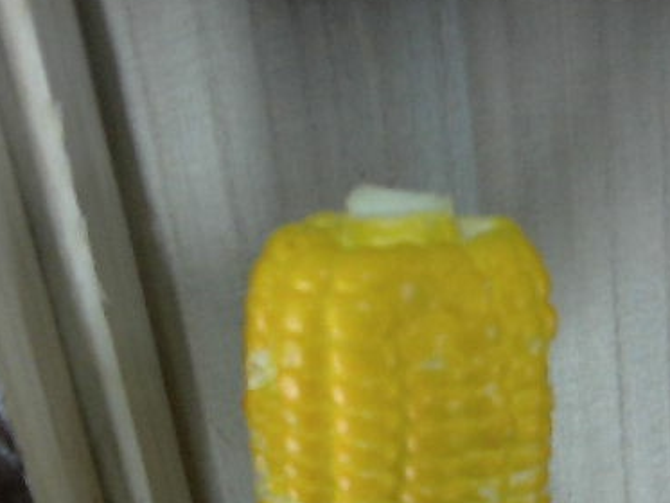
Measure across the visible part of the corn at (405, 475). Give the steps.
Physical size ≈ 4.1 cm
Edge pixels: (255, 470), (545, 481)
Size in the image = √((545 - 255)² + (481 - 470)²) = 290 px
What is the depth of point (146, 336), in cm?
18.6
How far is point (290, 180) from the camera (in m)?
0.186
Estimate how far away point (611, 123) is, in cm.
18.8
